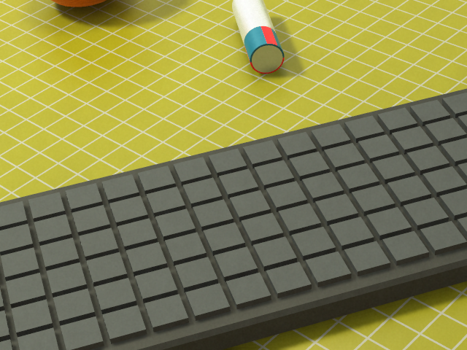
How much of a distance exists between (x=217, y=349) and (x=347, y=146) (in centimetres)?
14.2

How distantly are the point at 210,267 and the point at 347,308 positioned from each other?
0.214 feet

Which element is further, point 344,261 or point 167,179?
point 167,179

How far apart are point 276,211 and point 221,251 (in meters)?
0.04

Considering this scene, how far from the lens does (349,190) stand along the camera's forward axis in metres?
0.54

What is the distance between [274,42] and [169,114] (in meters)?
0.08

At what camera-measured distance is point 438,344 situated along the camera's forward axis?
47.2cm

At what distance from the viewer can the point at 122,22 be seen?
72.0 centimetres

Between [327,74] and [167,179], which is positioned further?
[327,74]

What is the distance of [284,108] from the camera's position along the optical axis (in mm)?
626

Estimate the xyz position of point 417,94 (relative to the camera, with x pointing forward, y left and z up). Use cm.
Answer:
(62.6, -10.6, 4.7)

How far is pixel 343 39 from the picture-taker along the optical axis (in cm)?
68.2

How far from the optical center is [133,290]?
0.49 metres

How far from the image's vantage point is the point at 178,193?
1.780 feet

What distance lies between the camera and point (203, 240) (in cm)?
51.7

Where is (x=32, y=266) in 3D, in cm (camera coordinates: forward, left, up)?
(50.7, 9.4, -4.3)

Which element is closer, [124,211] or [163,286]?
[163,286]
